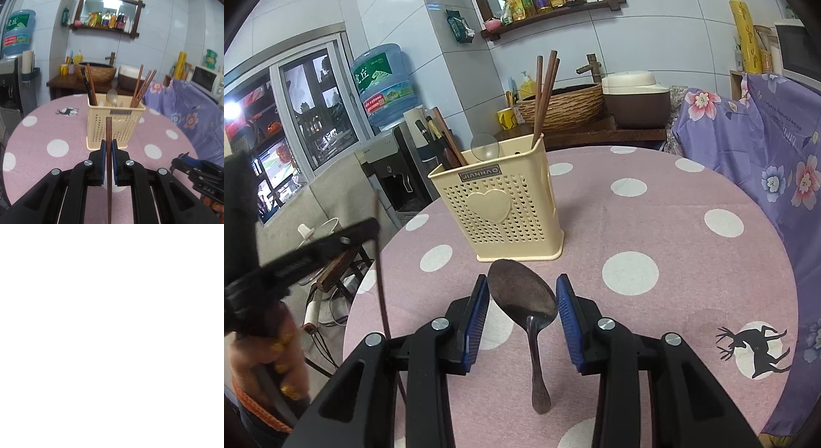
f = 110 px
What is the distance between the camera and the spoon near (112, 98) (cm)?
27.6 centimeters
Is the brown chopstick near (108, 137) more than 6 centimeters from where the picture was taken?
Yes
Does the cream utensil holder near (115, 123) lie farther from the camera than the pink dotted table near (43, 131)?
No
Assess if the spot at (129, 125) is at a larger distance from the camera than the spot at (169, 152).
No
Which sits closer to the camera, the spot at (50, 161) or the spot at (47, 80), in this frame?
The spot at (50, 161)
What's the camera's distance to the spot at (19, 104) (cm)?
59.8 centimeters
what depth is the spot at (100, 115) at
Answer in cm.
23.7 centimeters
